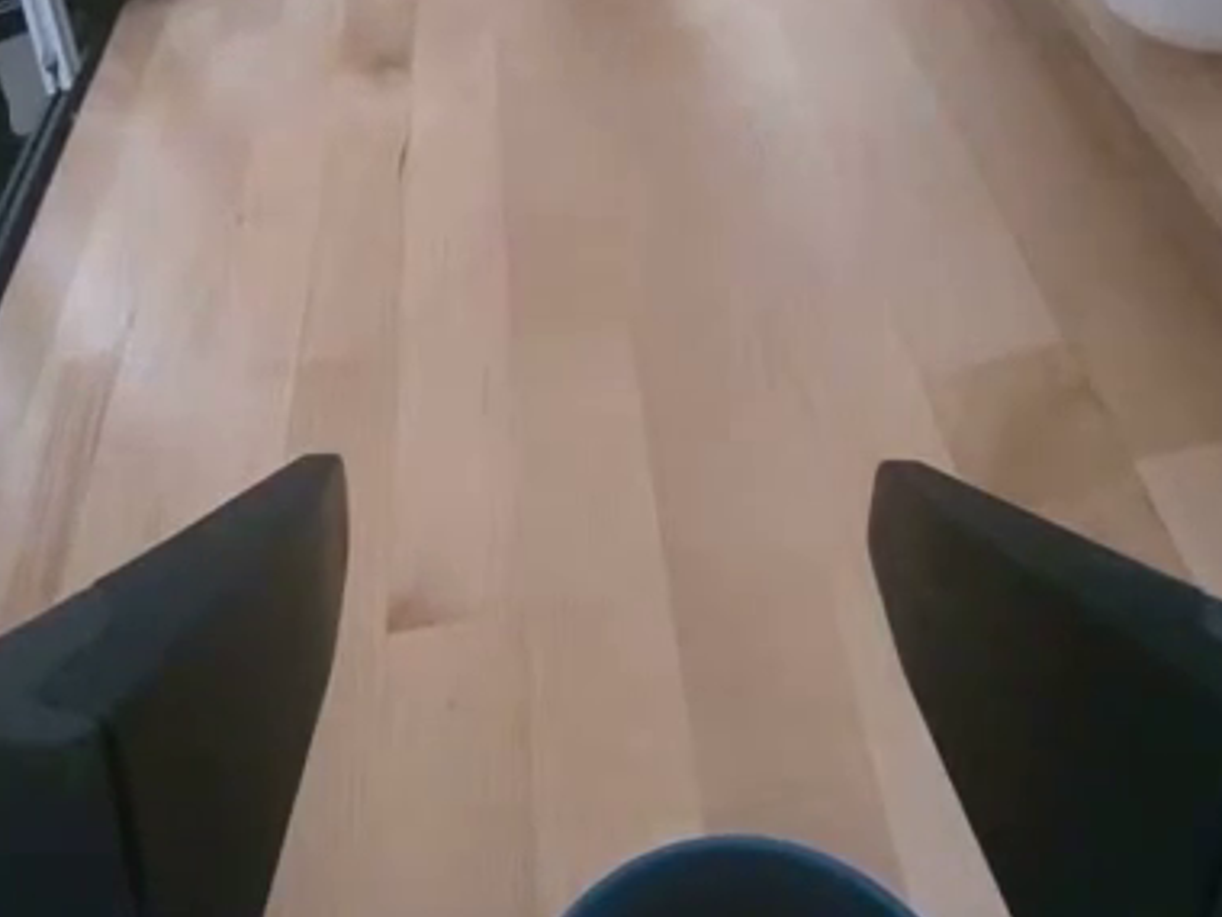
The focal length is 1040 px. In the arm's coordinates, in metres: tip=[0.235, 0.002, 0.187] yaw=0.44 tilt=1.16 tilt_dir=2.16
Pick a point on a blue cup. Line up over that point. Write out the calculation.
Blue cup: pixel (712, 883)
Going straight down, the gripper lands at: (759, 829)
Error right in the image ≈ -0.010 m
Error up in the image ≈ -0.004 m
Image right, in the arm's axes = (cos(yaw), sin(yaw)) = (cos(0.44), sin(0.44)) = (0.905, 0.426)
Image up, in the arm's axes = (-sin(yaw), cos(yaw)) = (-0.426, 0.905)
Move = error right × image right + error up × image up = -0.010 × (0.905, 0.426) + (-0.004) × (-0.426, 0.905) = (-0.007, -0.008) m
Target = tip + move = (0.235, 0.002) + (-0.007, -0.008) = (0.228, -0.006) m
Distance to move = √((-0.007)² + (-0.008)²) = 0.011 m
Already lined up (within 0.02 m)? 0.011 < 0.02, so yes
